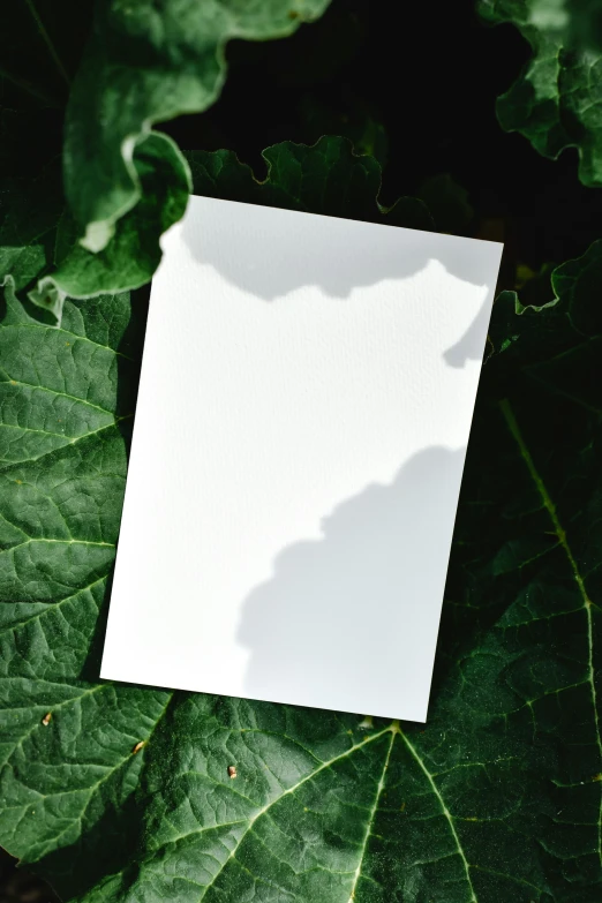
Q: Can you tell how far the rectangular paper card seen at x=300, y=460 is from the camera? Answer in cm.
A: It's roughly 47 centimeters from the lens.
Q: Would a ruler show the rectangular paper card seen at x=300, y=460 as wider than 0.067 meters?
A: Yes.
